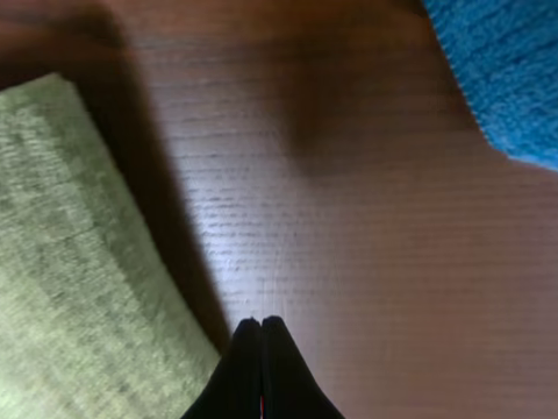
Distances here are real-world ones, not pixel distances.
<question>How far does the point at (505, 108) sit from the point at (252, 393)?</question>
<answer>9.5 centimeters</answer>
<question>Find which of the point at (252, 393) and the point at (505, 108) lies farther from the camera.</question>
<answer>the point at (505, 108)</answer>
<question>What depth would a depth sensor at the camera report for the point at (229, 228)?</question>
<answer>13.4 centimeters</answer>
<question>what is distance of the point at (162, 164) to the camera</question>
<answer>12.3 centimeters</answer>
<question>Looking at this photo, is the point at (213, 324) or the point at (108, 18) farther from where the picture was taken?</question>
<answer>the point at (213, 324)</answer>
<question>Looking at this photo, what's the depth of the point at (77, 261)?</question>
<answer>10.6 centimeters</answer>
